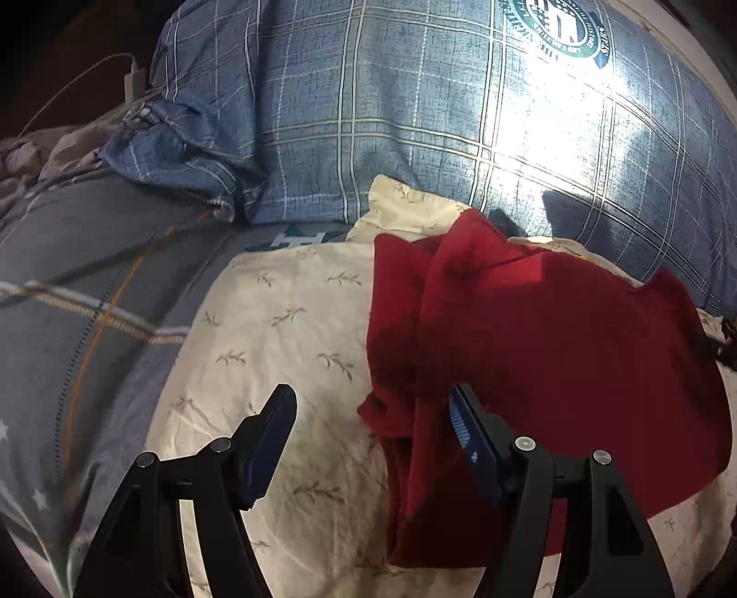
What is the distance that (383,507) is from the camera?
0.391 feet

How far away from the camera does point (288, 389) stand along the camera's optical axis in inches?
4.12

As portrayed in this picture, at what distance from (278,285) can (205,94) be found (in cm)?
28.4

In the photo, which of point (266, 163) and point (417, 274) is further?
point (266, 163)

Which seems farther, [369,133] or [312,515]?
[369,133]

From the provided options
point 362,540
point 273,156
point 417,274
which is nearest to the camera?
point 362,540

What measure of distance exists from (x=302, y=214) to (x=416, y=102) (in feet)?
0.59

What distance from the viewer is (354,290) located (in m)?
0.21

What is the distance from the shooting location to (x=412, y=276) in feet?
0.63

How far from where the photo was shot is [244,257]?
266mm

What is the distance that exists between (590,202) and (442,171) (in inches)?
7.04

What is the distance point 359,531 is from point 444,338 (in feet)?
0.38

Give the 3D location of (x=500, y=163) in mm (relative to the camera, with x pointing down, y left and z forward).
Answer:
(-152, -132, 243)

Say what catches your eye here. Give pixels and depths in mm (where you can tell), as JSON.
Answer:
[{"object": "big blue plaid pillow", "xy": [414, 115], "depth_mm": 236}, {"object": "small dark red garment", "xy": [544, 349]}]

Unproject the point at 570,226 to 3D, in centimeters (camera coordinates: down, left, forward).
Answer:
(-9.5, -22.5, 25.5)

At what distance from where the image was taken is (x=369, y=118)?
23.9cm

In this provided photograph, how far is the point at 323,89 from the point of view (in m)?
0.23

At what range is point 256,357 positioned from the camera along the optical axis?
0.17 m
